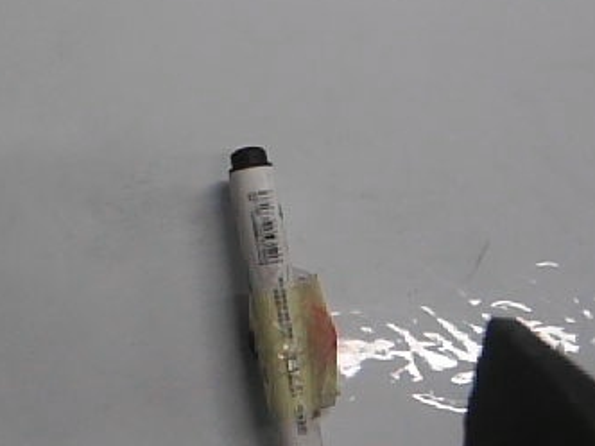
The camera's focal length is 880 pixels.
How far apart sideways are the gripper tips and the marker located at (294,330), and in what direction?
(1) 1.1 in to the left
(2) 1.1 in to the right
(2) 1.1 in to the right

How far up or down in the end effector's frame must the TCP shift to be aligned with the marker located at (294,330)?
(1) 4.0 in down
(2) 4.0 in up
(1) 4.0 in down

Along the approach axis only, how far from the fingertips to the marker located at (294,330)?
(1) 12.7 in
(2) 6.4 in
(2) 6.4 in

